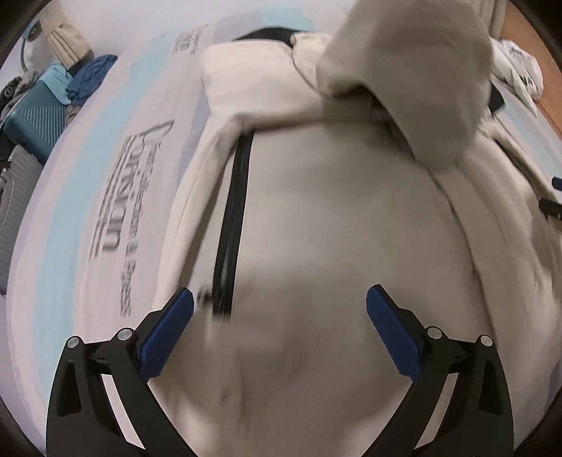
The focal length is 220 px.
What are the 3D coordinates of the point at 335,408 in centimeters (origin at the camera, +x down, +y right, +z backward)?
(11.1, 3.5, -9.9)

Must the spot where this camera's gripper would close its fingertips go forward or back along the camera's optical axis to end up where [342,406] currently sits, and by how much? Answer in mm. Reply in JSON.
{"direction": "back", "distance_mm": 31}

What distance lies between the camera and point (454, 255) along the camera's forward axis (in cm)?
12.5

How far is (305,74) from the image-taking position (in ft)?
0.599

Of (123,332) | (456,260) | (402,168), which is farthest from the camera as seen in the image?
(402,168)

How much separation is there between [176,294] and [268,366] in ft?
0.234

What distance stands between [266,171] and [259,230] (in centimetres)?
4.9

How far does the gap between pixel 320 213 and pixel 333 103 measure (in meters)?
0.109

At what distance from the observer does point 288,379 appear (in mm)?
112

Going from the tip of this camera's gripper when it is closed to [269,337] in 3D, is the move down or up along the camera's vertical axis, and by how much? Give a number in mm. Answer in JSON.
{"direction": "down", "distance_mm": 31}

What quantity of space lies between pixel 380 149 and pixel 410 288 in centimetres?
12.0

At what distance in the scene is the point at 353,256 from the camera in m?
0.138

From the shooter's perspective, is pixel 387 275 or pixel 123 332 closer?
pixel 123 332

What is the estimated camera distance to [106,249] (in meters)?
0.173

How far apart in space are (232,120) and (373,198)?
129 mm

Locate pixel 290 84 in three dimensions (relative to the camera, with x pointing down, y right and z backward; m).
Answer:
(-0.144, 0.011, -0.177)

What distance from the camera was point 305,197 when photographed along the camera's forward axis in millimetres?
156

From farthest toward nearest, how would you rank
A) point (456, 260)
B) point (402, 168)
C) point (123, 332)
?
point (402, 168) → point (456, 260) → point (123, 332)

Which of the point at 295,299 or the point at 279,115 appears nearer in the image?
the point at 295,299

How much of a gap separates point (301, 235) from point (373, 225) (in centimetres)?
5.2

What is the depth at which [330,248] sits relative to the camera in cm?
14.2

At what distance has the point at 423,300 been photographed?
0.119 m

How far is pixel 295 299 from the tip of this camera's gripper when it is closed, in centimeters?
1.3

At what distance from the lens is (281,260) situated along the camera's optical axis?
14.2cm

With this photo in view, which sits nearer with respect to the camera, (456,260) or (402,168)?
(456,260)

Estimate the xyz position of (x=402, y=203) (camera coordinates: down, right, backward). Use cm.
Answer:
(-2.2, 9.5, -14.8)

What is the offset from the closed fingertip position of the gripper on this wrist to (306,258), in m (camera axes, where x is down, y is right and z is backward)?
(-0.017, 0.018, -0.010)
